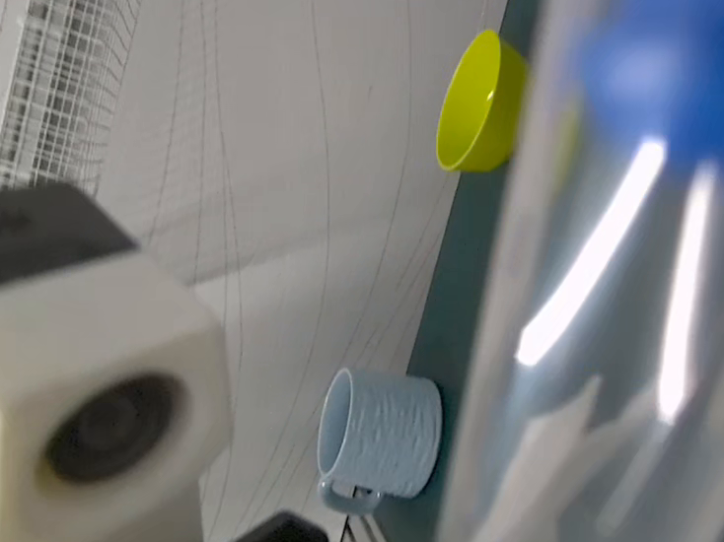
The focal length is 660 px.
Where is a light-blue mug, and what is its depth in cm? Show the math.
Location: (378, 433)
Edge pixels: (318, 437), (437, 453)
Size in the image = √((437 - 318)² + (453 - 437)²) = 120 px
Real size ≈ 10.5 cm
Distance from the camera = focal length · real size / size in the image = 660 · 10.5 / 120 = 57.8 cm
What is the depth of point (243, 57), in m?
0.62
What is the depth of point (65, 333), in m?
0.09
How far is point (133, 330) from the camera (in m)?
0.09
